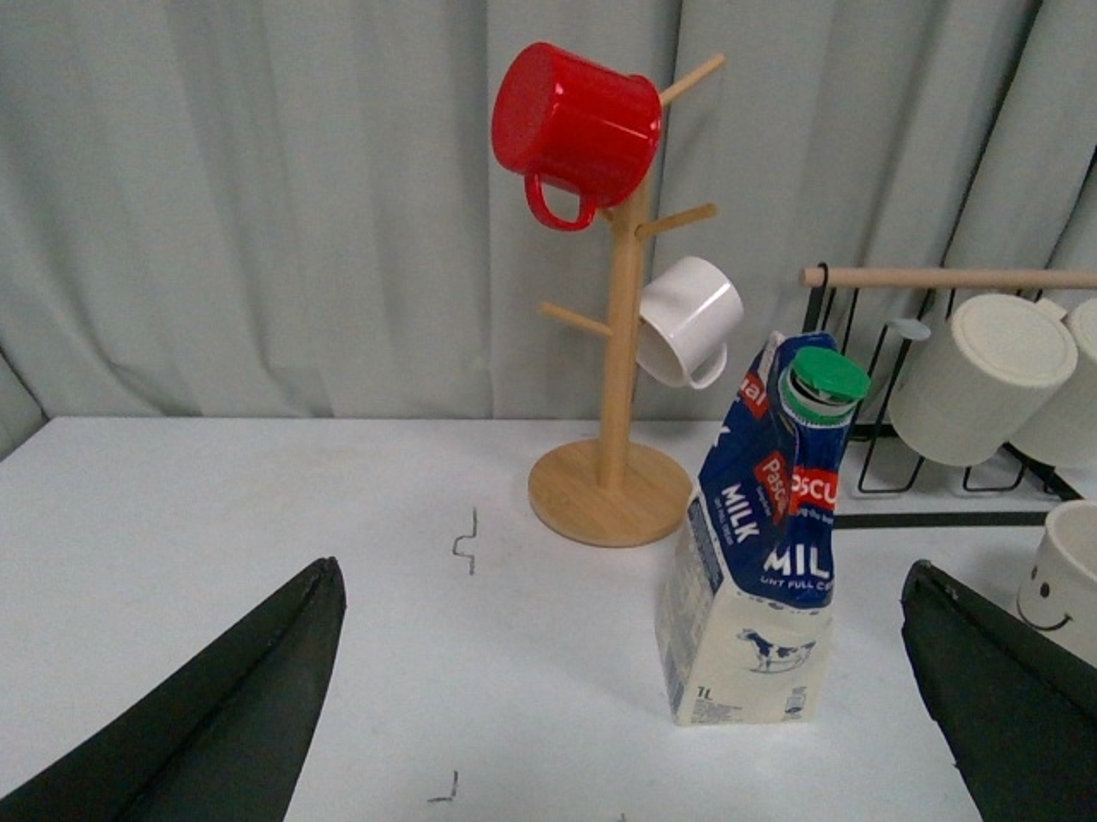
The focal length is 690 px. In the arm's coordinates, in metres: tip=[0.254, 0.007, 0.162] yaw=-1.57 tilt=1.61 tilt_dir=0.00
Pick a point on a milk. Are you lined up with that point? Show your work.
Milk: at (760, 543)
Going straight down, the gripper lands: below the image
Gap right in the image ~ 0.092 m
Gap up in the image ~ 0.165 m
Image right, in the arm's axes = (cos(yaw), sin(yaw)) = (cos(-1.57), sin(-1.57)) = (0.001, -1.000)
Image up, in the arm's axes = (-sin(yaw), cos(yaw)) = (1.000, 0.001)
Move = gap right * image right + gap up * image up = 0.092 * (0.001, -1.000) + 0.165 * (1.000, 0.001) = (0.165, -0.092) m
Goal = tip + move = (0.254, 0.007) + (0.165, -0.092) = (0.419, -0.085) m
Length of the move = sqrt(0.165**2 + (-0.092)**2) = 0.189 m
Lined up (within 0.02 m)? 0.189 >= 0.02, so no
